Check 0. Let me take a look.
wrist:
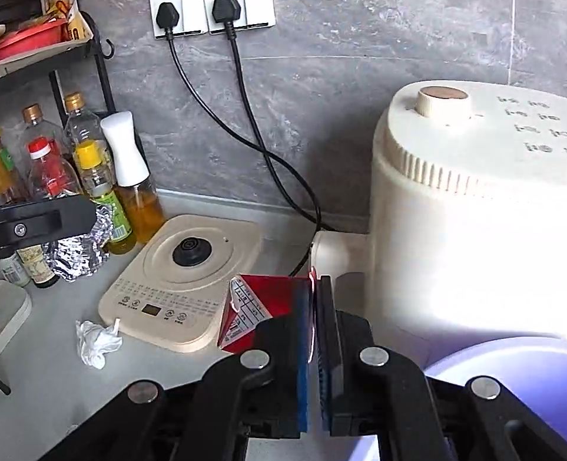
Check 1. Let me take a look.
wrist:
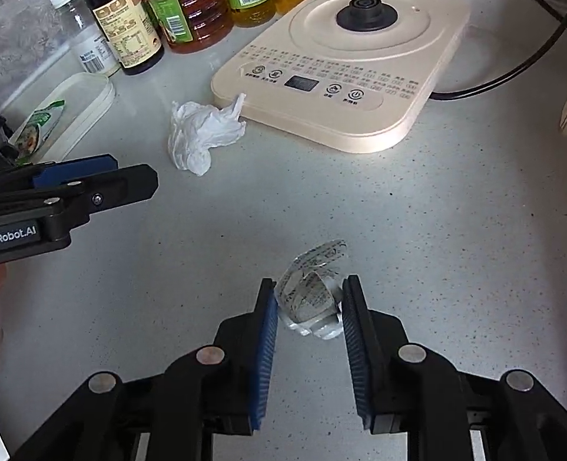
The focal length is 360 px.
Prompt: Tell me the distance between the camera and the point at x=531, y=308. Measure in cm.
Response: 16 centimeters.

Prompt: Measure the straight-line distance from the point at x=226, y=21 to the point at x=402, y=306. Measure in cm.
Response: 35 centimeters.

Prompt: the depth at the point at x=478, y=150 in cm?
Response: 22 centimeters.

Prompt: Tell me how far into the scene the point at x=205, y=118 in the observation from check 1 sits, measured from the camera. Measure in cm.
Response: 24 centimeters.

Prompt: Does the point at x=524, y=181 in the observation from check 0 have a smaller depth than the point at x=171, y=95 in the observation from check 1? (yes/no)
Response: Yes.

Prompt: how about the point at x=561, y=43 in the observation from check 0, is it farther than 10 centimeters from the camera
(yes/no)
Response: Yes.

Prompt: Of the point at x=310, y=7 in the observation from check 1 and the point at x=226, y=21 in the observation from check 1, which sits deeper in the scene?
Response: The point at x=226, y=21 in the observation from check 1.

